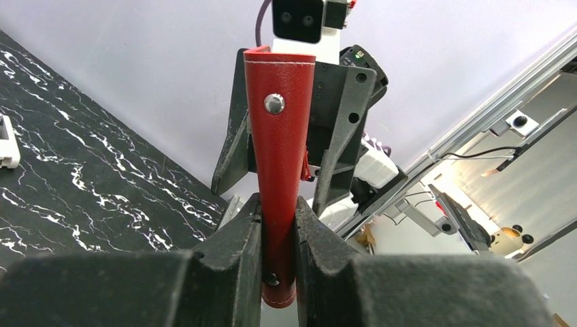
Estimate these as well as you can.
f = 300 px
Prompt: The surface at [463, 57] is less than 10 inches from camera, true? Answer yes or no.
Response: No.

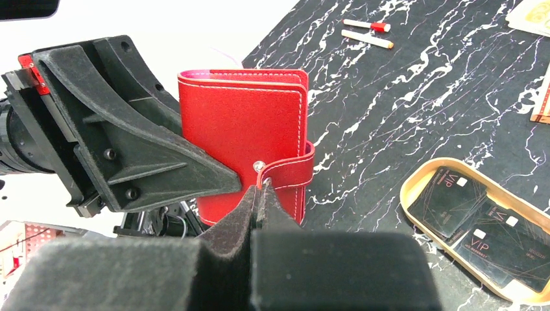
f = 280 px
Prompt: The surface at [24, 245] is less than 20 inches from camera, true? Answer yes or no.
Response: No.

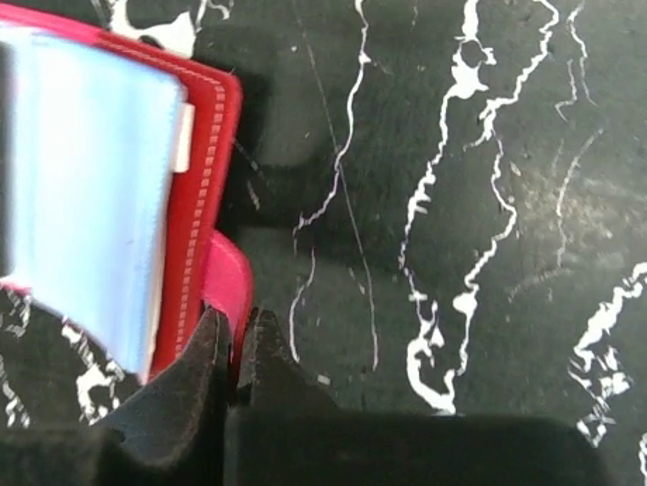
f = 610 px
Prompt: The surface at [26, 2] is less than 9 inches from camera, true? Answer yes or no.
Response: Yes.

